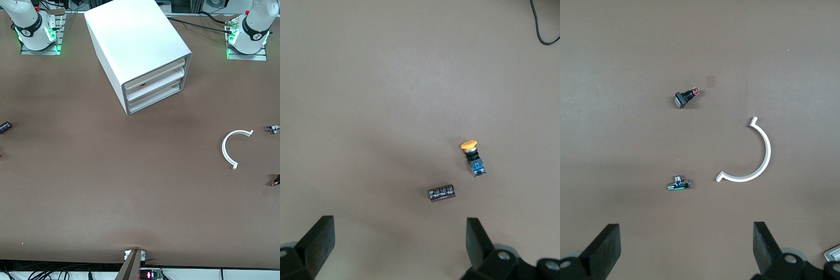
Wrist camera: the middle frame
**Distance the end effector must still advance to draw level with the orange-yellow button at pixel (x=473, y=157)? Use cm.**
35.5 cm.

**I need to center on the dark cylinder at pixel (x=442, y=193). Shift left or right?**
Right.

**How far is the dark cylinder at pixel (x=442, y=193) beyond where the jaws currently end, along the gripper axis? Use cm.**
36.7 cm.

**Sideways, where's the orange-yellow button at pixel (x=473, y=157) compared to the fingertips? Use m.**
0.144 m right.

